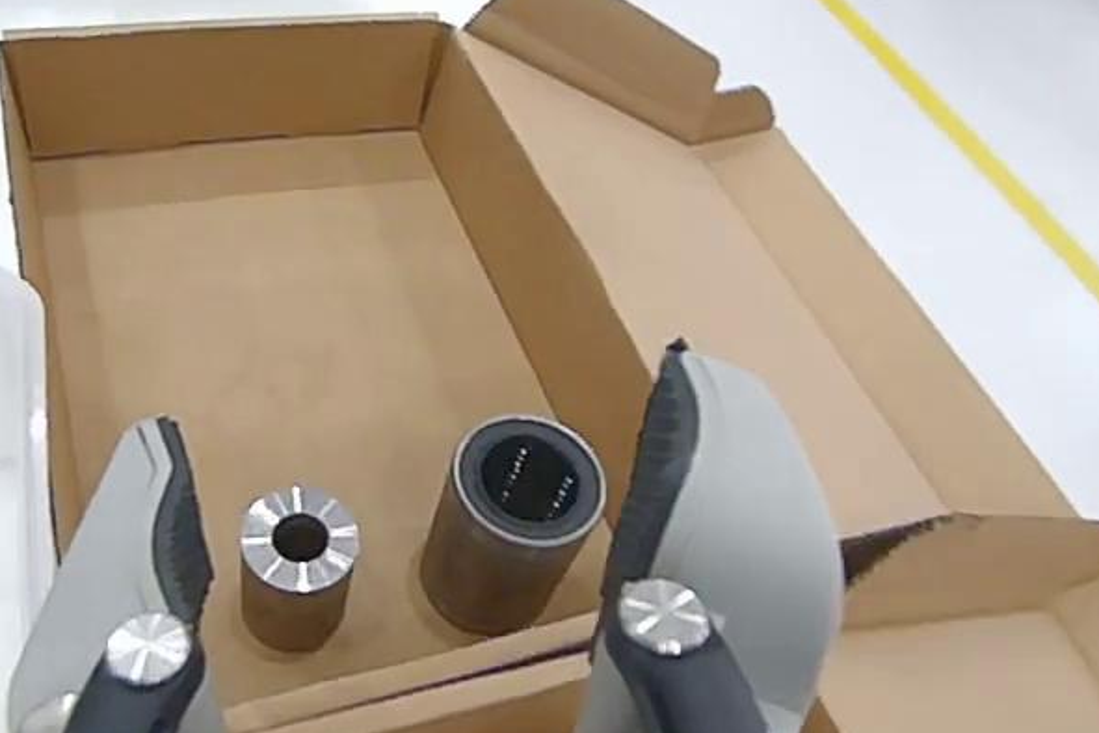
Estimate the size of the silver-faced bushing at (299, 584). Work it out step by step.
Real span ~ 6.0 cm
Edges: (299, 486), (299, 653)
Apparent span = 653 - 486 = 167 px
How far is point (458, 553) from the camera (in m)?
0.303
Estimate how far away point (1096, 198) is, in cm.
185.6
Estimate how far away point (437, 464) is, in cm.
37.4
